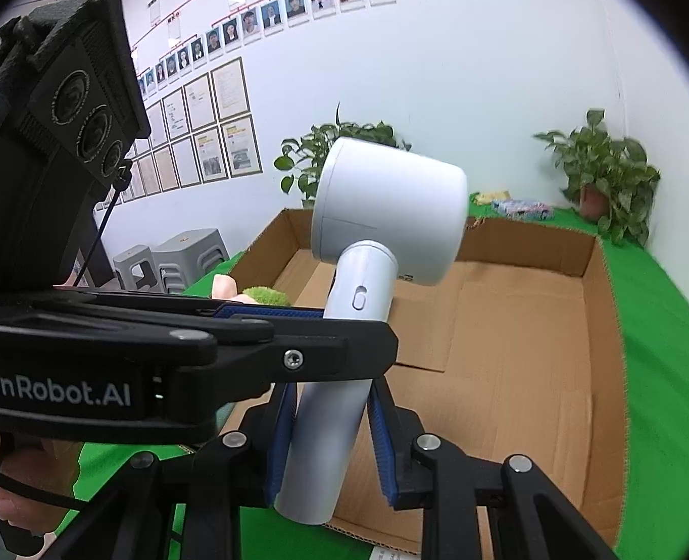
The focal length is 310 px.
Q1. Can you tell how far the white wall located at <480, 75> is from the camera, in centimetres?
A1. 85.9 centimetres

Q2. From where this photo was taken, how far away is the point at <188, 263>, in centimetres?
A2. 133.9 centimetres

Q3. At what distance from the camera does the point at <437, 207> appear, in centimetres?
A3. 10.4 centimetres

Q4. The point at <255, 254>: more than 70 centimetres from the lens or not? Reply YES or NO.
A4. NO

